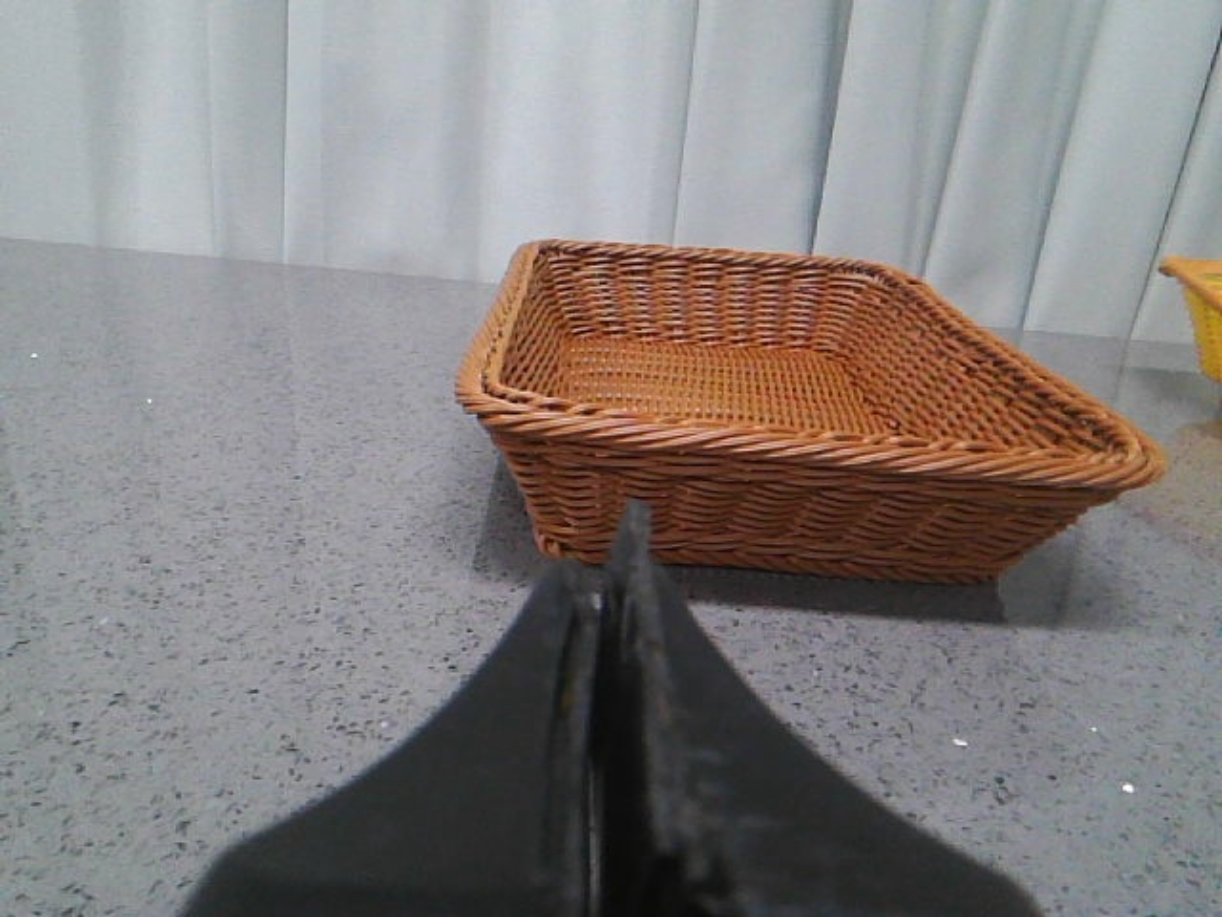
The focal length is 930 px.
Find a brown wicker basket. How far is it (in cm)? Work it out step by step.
Position in the image: (804, 488)
Edge pixels: (456, 394), (1142, 433)
Apparent size = √((1142 - 456)² + (433 - 394)²) = 687 px
Actual size ≈ 24.2 cm
Depth = focal length · actual size / apparent size = 930 · 24.2 / 687 = 32.8 cm
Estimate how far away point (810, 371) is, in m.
0.570
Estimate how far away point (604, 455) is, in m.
0.301
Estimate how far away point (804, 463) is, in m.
0.294
